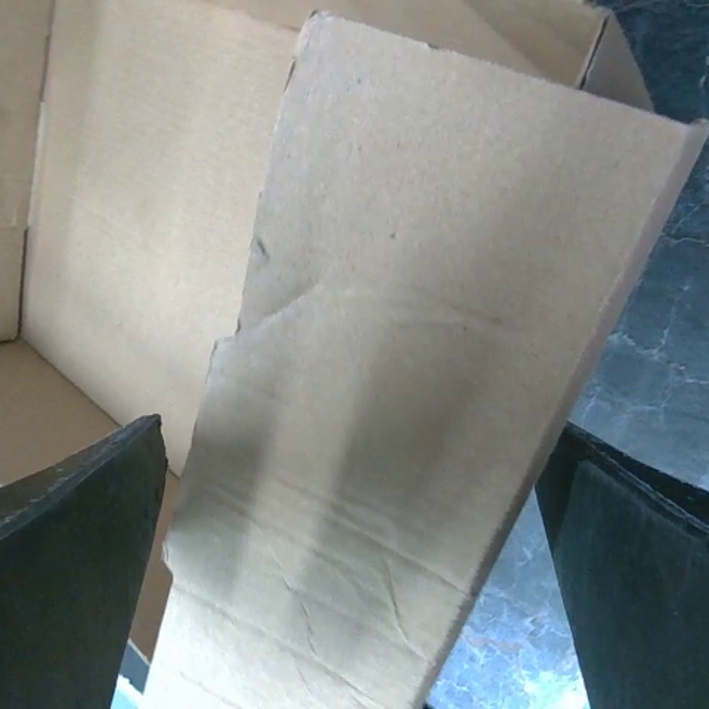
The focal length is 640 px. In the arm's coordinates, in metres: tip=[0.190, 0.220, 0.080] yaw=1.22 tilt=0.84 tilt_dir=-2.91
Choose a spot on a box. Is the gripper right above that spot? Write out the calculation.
Box: at (468, 180)
Spot straight below the gripper: (347, 428)
Error right in the image ≈ 0.039 m
Error up in the image ≈ 0.054 m
Image right, in the arm's axes = (cos(yaw), sin(yaw)) = (cos(1.22), sin(1.22)) = (0.344, 0.939)
Image up, in the arm's axes = (-sin(yaw), cos(yaw)) = (-0.939, 0.344)
Move = error right × image right + error up × image up = 0.039 × (0.344, 0.939) + 0.054 × (-0.939, 0.344) = (-0.037, 0.055) m
New position = tip + move = (0.190, 0.220) + (-0.037, 0.055) = (0.153, 0.275) m
Length of the move = √((-0.037)² + 0.055²) = 0.066 m
Lined up (within 0.02 m)? 0.066 ≥ 0.02, so no
